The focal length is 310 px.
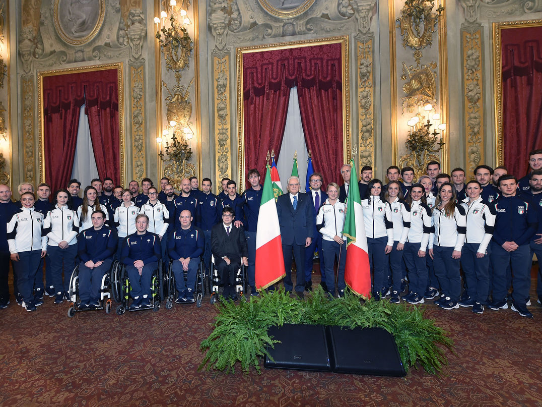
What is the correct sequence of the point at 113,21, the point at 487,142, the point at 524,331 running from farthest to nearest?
1. the point at 113,21
2. the point at 487,142
3. the point at 524,331

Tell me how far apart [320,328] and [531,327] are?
2.61m

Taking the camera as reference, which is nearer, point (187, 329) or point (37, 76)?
point (187, 329)

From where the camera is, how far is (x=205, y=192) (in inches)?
235

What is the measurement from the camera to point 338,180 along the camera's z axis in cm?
702

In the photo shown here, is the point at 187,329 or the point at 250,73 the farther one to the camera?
the point at 250,73

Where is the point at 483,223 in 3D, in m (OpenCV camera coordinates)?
(2.70, 0.26, 4.00)

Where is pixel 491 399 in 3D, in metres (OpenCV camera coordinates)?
(1.68, 1.49, 2.40)

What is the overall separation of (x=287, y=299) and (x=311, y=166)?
165 inches

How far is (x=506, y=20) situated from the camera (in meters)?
6.39

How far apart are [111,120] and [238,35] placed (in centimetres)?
380

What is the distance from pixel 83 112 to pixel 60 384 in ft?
24.5

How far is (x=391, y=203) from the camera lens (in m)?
4.45

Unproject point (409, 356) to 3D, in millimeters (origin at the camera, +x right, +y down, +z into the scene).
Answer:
(1208, 1334, 2748)

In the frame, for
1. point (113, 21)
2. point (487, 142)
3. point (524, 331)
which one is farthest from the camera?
point (113, 21)

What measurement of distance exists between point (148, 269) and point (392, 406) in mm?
3220

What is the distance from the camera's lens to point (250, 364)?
9.37 ft

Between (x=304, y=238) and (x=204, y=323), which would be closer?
(x=204, y=323)

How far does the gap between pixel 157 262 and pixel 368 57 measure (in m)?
6.00

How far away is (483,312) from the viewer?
13.2 ft

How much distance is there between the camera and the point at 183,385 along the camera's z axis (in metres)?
2.61

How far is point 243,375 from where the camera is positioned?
8.96ft

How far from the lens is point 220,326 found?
2.85m
